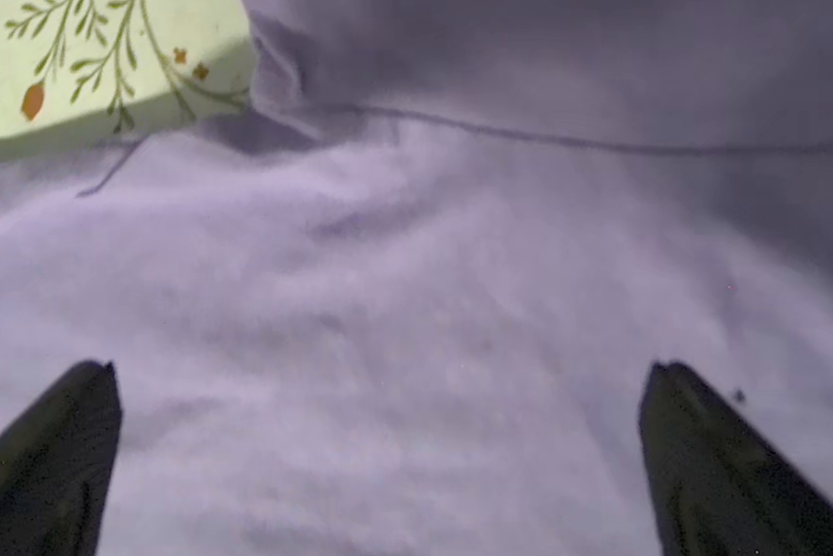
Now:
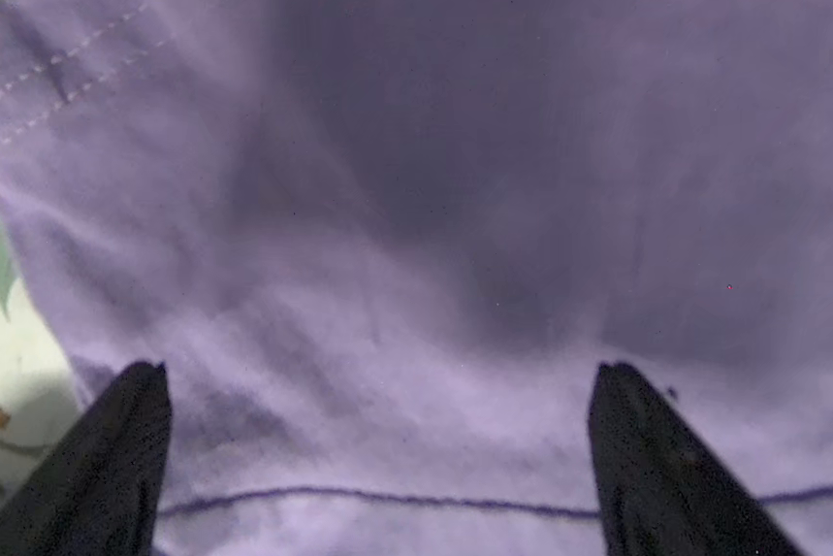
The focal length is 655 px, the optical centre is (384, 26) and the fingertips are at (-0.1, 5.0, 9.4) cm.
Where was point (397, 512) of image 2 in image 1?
[493, 142]
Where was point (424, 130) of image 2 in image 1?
out of view
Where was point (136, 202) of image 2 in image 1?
out of view
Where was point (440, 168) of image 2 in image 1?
out of view
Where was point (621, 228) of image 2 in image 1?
out of view
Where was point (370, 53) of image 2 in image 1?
out of view
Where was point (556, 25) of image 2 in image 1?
out of view
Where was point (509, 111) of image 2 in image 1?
out of view
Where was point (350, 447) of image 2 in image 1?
[459, 86]
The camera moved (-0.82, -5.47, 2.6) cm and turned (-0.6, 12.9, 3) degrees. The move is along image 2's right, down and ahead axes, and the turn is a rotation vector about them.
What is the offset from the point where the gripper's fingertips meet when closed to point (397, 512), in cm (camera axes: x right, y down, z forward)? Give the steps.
In image 1: (493, 142)
Lens distortion: small
With the camera's turn undone = (493, 142) rotated by (0.6, -12.9, -3) degrees = (350, 132)
Shift in y = 132 - 512 = -380 px
Pixels from centre = 132 - 26 = 106 px
Depth = (focal length * move down - pixels from centre * move ahead) / shift = (655 * (-5.47) - 106 * 2.6) / (-380) = (-3582.85 - 275.6) / (-380) = -3858.45 / (-380) = 10.2 cm
Right of the camera ~ 0.2 cm
Down from the camera ~ 7.1 cm
Offset = (right, down, depth) - fingertips = (0.2, 7.1, 10.2) - (-0.1, 5.0, 9.4) = (0.3, 2.1, 0.8) cm
Between the fingers? no
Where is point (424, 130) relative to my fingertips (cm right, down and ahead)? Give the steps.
In image 1: out of view, so can't triangulate
Depth ~ 10.9 cm
Right of the camera = (x - centre x) * depth / focal length = (424 - 384) * 10.9 / 655 = 0.7 cm
Down from the camera = (y - centre y) * depth / focal length = (130 - 26) * 10.9 / 655 = 1.7 cm
Offset = (right, down, depth) - fingertips = (0.7, 1.7, 10.9) - (-0.1, 5.0, 9.4) = (0.8, -3.3, 1.5) cm
Between the fingers? no
